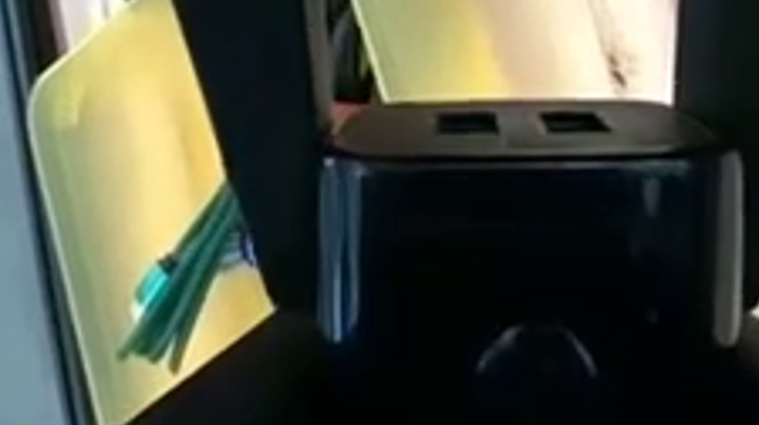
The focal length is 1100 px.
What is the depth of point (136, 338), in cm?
41.6
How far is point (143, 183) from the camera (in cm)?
46.2
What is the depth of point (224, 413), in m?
0.078
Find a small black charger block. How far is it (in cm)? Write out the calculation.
Location: (531, 298)
Edges: (328, 376), (733, 376)
Span in the image = 733 - 328 = 405 px
True span: about 2.8 cm
Distance = focal length * true span / span in the image = 1100 * 2.8 / 405 = 7.6 cm
